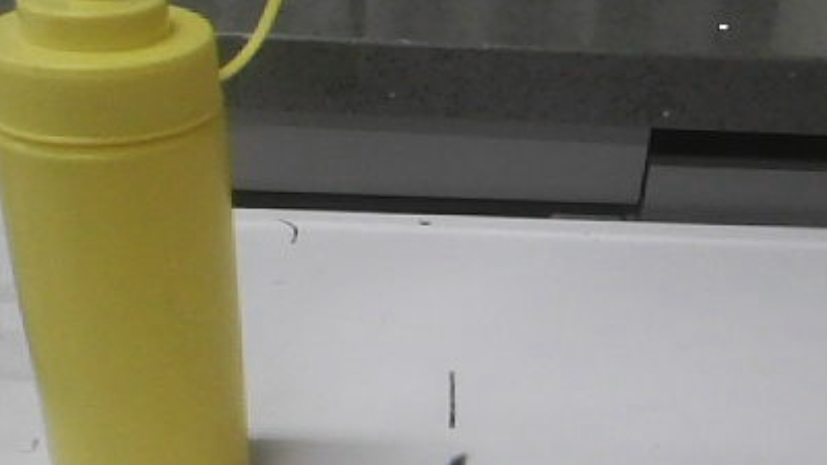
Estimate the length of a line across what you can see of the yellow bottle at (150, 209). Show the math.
Real size ≈ 6.1 cm
Edges: (6, 229), (231, 198)
Size in pixels = √((231 - 6)² + (229 - 198)²) = 227 px
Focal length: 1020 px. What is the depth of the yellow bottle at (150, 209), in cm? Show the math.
Distance = focal length × real size / size in pixels = 1020 × 6.1 / 227 = 27.4 cm
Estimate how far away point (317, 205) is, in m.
0.553
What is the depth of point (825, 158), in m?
0.535
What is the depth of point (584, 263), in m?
0.507
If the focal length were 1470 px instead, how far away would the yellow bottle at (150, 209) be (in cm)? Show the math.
Distance = focal length × real size / size in pixels = 1470 × 6.1 / 227 = 39.5 cm
